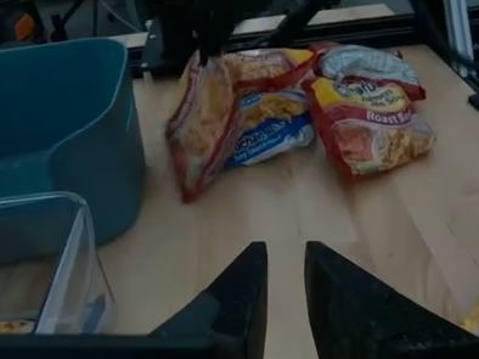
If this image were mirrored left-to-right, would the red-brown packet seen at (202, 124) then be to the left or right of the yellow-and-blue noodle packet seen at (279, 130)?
right

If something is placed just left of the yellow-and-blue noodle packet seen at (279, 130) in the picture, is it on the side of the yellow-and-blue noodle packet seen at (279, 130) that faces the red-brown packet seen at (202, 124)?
yes

